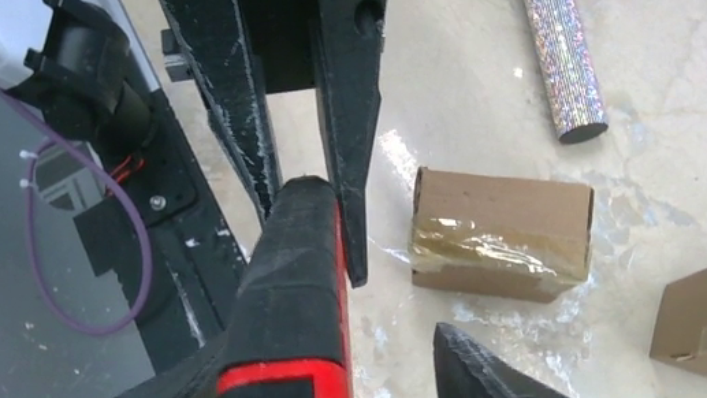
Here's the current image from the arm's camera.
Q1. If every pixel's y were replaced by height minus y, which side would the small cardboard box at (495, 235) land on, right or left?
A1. right

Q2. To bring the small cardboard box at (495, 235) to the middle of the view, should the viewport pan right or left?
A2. right

